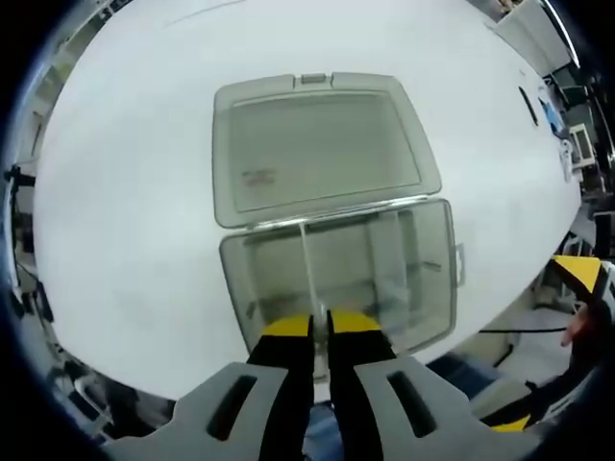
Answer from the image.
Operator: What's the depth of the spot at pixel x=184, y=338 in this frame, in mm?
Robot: 147 millimetres.
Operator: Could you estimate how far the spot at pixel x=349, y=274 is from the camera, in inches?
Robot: 6.6 inches.
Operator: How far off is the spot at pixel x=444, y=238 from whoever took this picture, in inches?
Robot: 5.4 inches.
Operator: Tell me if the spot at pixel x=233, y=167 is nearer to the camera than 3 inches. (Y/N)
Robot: N.
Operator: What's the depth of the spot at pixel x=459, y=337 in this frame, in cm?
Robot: 18.4 centimetres.
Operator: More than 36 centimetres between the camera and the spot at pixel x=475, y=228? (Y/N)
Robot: N.
